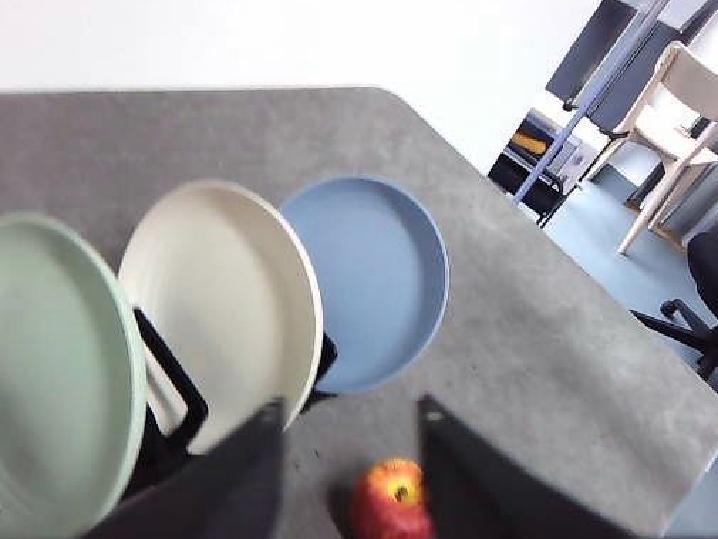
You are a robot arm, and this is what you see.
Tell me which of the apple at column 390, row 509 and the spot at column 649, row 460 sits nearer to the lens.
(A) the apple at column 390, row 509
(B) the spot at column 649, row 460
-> (A)
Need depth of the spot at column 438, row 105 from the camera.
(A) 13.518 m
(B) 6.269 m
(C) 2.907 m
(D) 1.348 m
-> (D)
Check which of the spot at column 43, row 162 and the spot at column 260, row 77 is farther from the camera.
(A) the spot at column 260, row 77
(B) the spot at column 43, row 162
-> (A)
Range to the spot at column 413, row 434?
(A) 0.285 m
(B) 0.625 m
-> (B)
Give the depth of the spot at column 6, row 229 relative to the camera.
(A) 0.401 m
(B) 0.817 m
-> (A)
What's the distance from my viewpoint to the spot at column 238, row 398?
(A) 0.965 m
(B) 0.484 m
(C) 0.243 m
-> (B)
